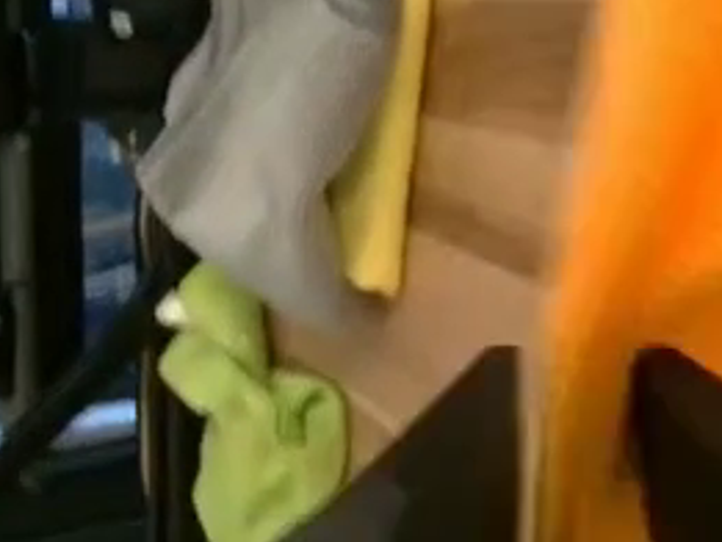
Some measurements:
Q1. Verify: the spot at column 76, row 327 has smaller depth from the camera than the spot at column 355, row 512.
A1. no

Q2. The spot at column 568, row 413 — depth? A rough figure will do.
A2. 97 mm

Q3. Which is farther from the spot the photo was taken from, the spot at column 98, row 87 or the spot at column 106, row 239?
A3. the spot at column 106, row 239

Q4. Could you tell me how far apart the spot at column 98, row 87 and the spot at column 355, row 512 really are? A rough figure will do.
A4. 504 mm

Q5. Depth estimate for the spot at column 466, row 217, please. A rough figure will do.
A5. 312 mm

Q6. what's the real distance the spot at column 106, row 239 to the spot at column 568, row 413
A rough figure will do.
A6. 847 mm

